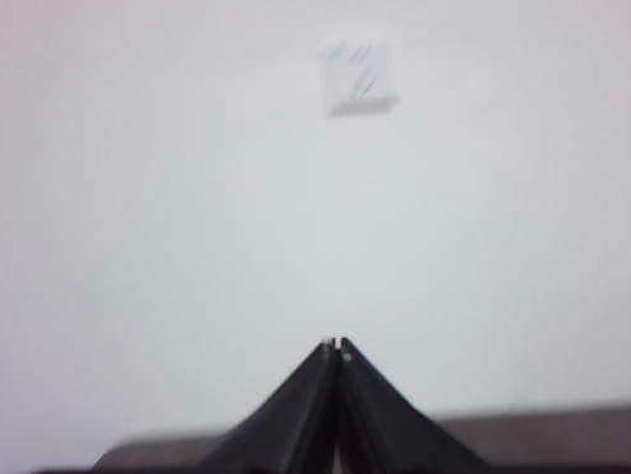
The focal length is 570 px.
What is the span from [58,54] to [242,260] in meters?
0.361

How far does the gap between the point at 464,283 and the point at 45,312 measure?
23.23 inches

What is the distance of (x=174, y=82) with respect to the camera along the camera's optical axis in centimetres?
77.3

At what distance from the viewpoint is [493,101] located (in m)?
0.770

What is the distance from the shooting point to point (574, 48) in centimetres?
76.0

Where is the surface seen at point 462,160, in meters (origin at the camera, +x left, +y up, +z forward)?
(-0.203, 0.105, 0.780)

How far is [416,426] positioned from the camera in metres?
0.089

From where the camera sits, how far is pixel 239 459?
0.081 m

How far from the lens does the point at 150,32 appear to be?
76.6 centimetres

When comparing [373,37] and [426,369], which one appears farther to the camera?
[426,369]

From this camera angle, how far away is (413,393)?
0.829 metres

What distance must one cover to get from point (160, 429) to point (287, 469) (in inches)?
32.85

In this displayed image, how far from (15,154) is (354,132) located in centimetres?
45.6

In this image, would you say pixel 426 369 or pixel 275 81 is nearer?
pixel 275 81

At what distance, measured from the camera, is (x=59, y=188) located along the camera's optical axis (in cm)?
79.4

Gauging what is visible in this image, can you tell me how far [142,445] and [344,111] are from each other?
0.549 m

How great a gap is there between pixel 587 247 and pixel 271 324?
45.9 cm

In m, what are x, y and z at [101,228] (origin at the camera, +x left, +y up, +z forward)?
(0.294, 0.011, 0.801)

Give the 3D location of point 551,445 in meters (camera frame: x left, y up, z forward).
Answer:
(-0.303, -0.269, 0.728)

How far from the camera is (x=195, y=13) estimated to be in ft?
2.501
